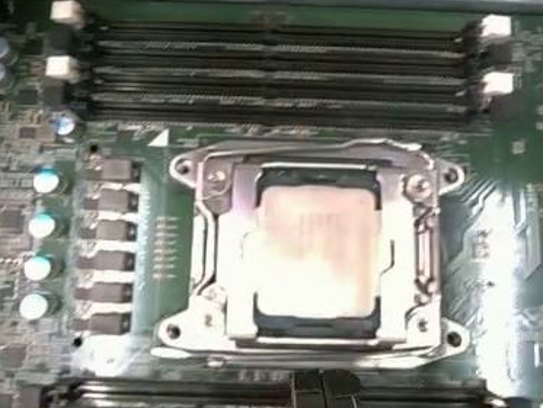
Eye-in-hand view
[INFO] the spot at [529, 108] depth: 206 mm
[INFO] the spot at [534, 315] z distance from camera: 197 mm
[INFO] the spot at [208, 44] observed depth: 209 mm
[INFO] distance from camera to the spot at [283, 407]: 190 mm
[INFO] line length the spot at [262, 232] to the spot at [208, 44]: 72 mm
